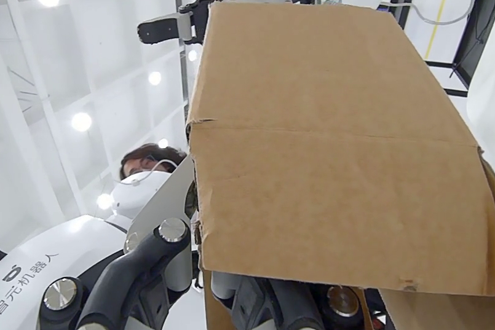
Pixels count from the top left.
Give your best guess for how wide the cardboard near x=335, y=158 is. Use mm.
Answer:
about 76 mm
